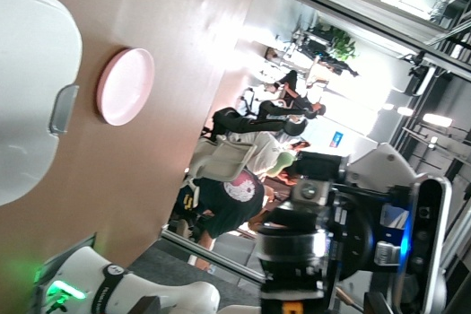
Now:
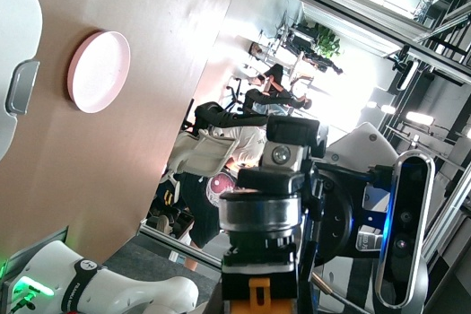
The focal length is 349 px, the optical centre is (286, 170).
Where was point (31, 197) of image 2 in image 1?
[64, 206]
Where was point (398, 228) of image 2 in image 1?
[416, 246]
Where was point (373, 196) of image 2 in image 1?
[391, 213]
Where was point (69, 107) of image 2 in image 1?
[98, 121]
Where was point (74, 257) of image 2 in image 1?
[103, 262]
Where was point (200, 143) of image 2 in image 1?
[218, 149]
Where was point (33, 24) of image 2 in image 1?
[74, 53]
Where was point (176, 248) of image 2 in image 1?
[195, 252]
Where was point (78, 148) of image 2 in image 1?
[106, 159]
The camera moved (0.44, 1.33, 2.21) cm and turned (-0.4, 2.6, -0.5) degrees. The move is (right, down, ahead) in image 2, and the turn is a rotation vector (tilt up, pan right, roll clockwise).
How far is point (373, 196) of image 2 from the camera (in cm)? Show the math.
Match in image 1: (391, 213)
Lens distortion: small
With the camera's turn undone = (391, 213) rotated by (0.4, -2.6, 0.5) degrees = (374, 211)
Disparity in y = 211 − 196 = 15 px
Pixels from centre = 211 − 170 = 41 px
Depth = (focal length × move down − pixels from centre × move ahead) ÷ disparity = (349 × 1.33 − 41 × 2.21) ÷ 15 = (464.17 − 90.61) ÷ 15 = 373.56 ÷ 15 = 24.9 cm
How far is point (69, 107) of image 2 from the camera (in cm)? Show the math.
Match in image 1: (98, 121)
Lens distortion: small
With the camera's turn undone = (98, 121) rotated by (0.4, -2.6, 0.5) degrees = (77, 115)
Disparity in x = 77 − 69 = 8 px, too small to triangulate
Depth by eye ≈ 72.8 cm
